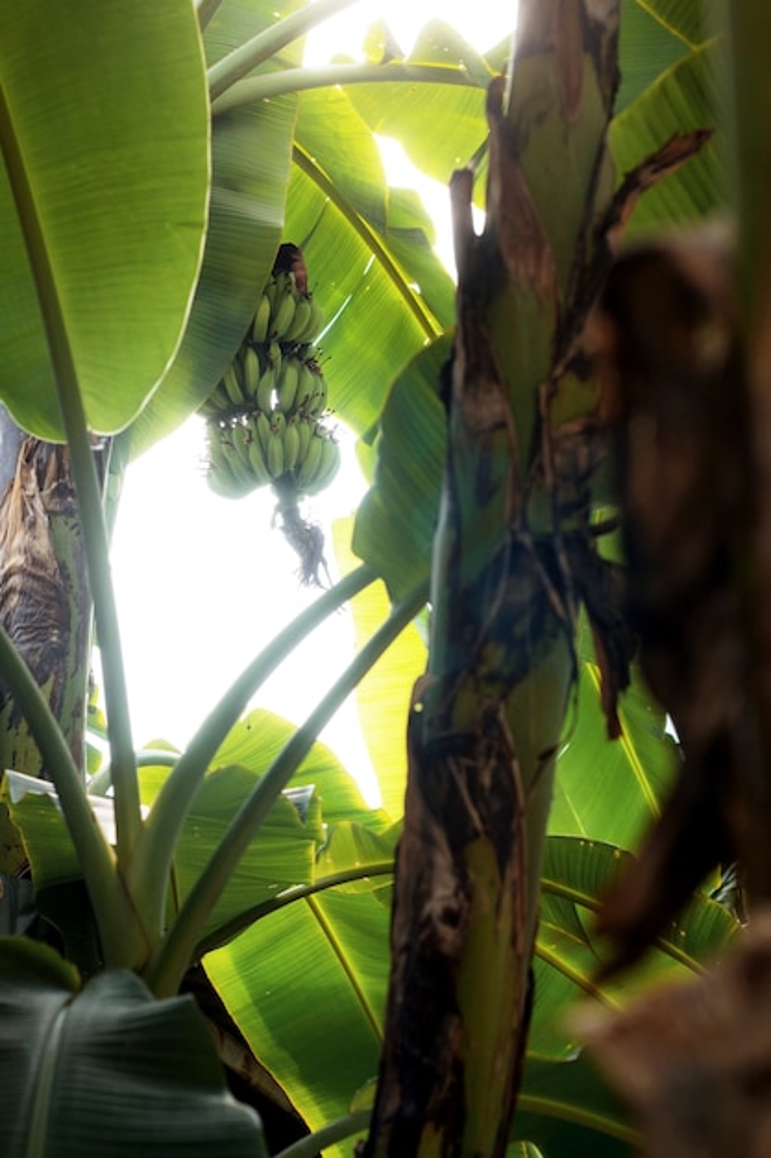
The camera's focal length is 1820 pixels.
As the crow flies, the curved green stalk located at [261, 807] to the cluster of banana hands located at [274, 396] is 1.4 metres.
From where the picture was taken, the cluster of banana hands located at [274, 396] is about 3.9 metres away.
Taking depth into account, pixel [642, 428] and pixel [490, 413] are 0.6 metres apart.
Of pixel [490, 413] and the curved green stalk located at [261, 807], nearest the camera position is pixel [490, 413].
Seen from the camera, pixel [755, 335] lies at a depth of 1.5 metres.
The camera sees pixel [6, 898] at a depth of 3.2 metres.
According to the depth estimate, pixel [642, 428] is 1.6 metres from the camera.
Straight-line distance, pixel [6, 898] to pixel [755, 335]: 2.0 metres.
